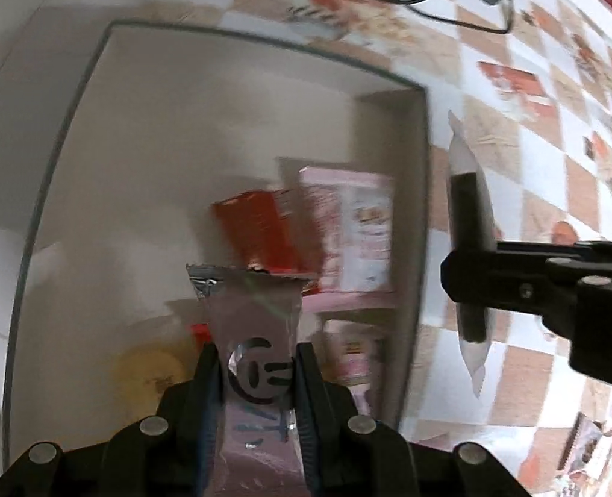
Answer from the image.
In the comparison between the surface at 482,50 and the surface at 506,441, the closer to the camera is the surface at 506,441.
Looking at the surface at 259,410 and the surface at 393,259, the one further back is the surface at 393,259.
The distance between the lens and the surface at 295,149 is two hundred twenty-two millimetres.
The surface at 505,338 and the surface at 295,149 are two hundred five millimetres apart.
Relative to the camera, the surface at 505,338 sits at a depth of two hundred forty-nine millimetres.
